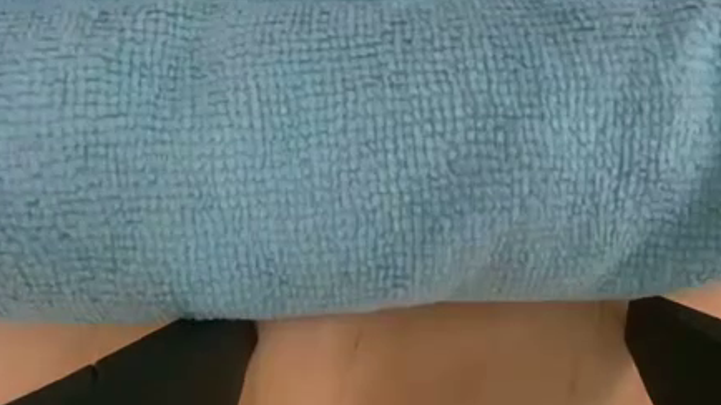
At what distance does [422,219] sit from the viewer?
0.081m

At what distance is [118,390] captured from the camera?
0.219ft

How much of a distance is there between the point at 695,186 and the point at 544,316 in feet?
0.120

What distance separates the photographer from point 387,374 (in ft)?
0.327

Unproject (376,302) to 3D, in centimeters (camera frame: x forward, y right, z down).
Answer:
(8.9, 0.3, 1.7)

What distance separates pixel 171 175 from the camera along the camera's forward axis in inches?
3.23

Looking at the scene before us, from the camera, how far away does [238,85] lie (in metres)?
0.083

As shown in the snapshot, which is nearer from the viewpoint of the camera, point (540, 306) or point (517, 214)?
point (517, 214)

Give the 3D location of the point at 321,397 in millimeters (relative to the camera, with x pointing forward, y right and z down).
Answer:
(100, -7, 37)

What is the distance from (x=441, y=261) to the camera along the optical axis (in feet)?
0.272

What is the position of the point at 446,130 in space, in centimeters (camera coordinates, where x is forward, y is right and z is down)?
(7.9, 1.3, -1.1)

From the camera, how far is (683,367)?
85mm

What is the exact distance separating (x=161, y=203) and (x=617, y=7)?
0.075m

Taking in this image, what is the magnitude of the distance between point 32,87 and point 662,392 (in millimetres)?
115

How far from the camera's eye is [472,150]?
0.079m

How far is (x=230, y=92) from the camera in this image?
0.272ft

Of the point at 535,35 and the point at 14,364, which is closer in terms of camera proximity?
the point at 535,35

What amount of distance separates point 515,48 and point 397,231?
0.033 m

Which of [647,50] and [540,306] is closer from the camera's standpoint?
[647,50]

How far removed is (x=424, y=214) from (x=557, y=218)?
20 mm

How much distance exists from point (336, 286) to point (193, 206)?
2.5 cm
